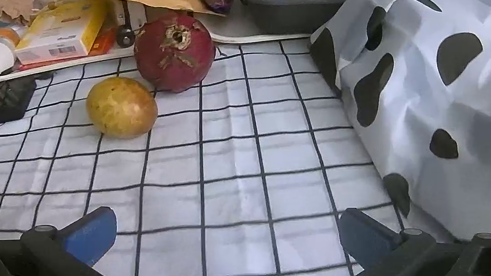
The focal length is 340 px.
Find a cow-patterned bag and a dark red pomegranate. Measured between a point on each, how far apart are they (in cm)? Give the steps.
Cow-patterned bag: pixel (461, 62), depth ≈ 22.7 cm
Dark red pomegranate: pixel (173, 48), depth ≈ 28.7 cm
Difference in the image plane ≈ 23.7 cm
Depth difference = 28.7 - 22.7 = 6.0 cm
Total distance = √(difference in the image plane² + depth difference²) = √(23.7² + 6.0²) = 24.4 cm
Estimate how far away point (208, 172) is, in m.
0.260
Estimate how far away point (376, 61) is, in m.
0.262
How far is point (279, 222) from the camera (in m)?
0.225
